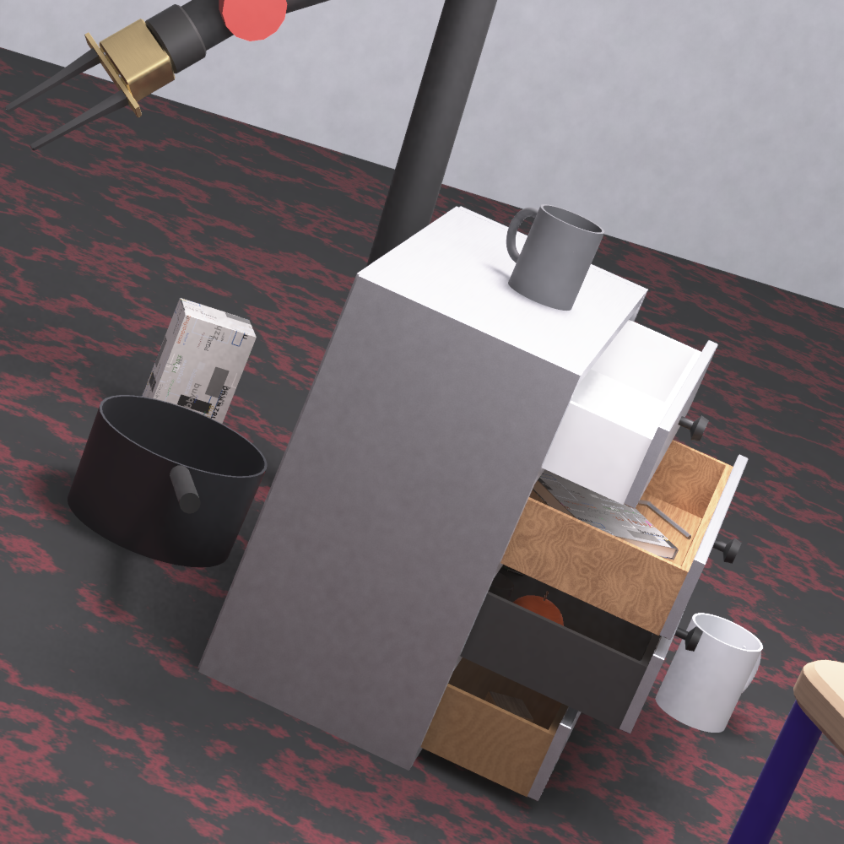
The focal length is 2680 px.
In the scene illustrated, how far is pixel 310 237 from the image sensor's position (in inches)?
181.59

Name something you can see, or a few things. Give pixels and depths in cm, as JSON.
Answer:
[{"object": "box", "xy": [201, 359], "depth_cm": 331.8}, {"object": "pot", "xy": [149, 483], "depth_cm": 292.4}]

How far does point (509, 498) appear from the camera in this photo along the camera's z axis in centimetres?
260.9

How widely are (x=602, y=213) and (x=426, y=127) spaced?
8.299ft

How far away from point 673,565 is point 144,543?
0.639 m

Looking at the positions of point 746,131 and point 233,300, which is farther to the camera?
point 746,131

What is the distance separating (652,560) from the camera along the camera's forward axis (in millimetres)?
2620

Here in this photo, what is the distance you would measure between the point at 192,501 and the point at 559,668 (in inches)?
16.40

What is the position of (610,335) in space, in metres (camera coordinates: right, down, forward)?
(0.195, -0.090, 2.776)

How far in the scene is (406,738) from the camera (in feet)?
8.803

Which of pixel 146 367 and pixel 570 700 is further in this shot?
pixel 146 367

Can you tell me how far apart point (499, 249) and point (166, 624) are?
1.825 feet

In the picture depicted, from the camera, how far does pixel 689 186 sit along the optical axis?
5675 mm

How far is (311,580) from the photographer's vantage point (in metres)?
2.669

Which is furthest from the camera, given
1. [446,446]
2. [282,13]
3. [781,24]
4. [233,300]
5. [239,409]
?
[781,24]

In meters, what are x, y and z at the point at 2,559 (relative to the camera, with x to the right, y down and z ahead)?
(-0.436, 0.143, 2.785)

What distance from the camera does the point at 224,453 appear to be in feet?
10.170

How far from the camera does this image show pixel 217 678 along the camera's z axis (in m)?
2.712
